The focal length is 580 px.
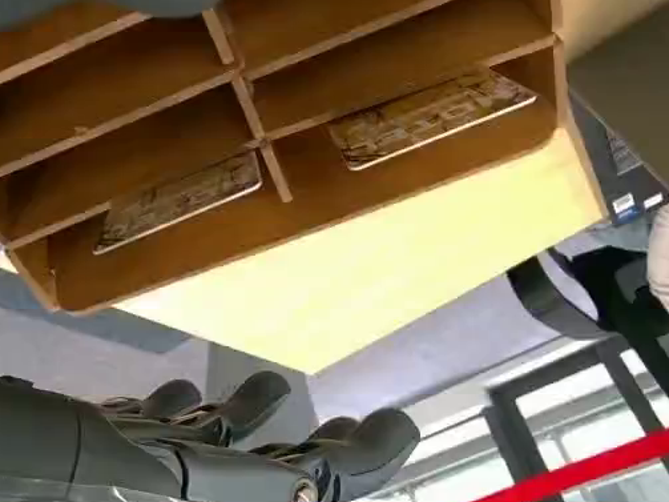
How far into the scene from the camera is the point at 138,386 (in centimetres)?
227.7

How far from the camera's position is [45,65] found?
0.20m

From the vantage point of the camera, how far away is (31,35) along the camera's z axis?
171 mm

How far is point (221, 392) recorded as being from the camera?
1.36 m

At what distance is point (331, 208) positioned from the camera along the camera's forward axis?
21.2cm

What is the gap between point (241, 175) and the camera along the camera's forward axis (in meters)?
0.18

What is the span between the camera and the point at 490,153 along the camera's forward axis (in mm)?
212

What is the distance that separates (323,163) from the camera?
0.728 feet

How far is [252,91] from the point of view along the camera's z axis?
0.21 meters
